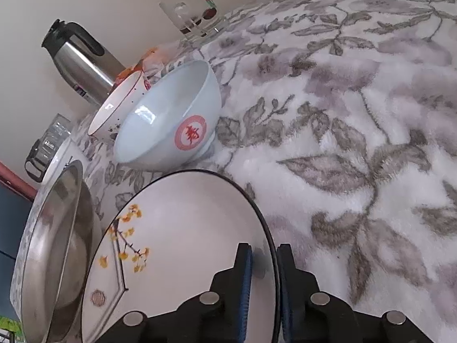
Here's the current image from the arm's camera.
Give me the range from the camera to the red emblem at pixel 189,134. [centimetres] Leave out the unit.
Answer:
16.8
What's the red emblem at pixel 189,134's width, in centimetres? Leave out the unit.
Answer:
2.7
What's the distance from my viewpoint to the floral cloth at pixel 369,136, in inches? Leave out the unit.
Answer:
5.5
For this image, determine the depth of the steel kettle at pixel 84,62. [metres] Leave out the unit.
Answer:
0.412
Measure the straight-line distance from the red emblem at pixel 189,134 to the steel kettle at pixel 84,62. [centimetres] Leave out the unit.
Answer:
49.2
